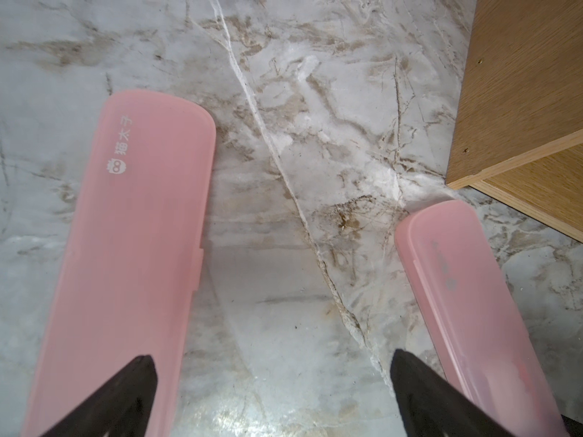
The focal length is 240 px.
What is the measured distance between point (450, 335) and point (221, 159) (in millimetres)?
210

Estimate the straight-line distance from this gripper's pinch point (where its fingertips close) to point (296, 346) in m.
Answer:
0.09

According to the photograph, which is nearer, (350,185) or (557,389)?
(350,185)

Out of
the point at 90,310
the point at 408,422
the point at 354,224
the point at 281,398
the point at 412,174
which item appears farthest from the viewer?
the point at 412,174

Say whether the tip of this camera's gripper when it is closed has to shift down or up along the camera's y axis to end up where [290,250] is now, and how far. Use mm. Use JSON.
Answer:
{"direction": "up", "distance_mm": 30}

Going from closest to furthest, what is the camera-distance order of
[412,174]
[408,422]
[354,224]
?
[408,422] → [354,224] → [412,174]

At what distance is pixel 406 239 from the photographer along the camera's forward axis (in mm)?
204

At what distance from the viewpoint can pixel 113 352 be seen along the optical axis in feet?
0.47

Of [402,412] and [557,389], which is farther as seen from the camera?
[557,389]

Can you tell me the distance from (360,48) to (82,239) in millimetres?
275

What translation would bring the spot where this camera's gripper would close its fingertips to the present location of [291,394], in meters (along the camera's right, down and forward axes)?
(0.007, 0.062, 0.075)

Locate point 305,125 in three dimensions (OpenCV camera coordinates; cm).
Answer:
(1.1, -7.3, 21.1)

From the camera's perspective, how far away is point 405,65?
0.25 metres

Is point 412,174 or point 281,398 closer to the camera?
point 281,398

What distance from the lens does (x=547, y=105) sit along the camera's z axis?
181 mm

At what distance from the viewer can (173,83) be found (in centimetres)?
18.6

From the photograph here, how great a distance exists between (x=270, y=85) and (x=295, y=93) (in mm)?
22

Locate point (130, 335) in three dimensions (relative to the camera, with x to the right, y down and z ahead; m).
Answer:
(-0.103, 0.070, 0.147)

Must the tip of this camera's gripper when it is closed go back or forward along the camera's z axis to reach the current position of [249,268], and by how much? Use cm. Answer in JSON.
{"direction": "forward", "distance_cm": 8.3}

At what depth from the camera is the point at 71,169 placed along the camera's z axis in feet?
0.51

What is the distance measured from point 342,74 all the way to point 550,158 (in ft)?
0.68

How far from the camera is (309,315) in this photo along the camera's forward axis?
0.596 ft

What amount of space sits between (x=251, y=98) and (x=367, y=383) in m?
0.23

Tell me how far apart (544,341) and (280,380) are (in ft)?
0.81

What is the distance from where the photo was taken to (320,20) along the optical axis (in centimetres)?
23.6

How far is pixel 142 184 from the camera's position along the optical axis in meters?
0.16

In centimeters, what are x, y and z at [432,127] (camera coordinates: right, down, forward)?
(13.4, -8.1, 24.9)
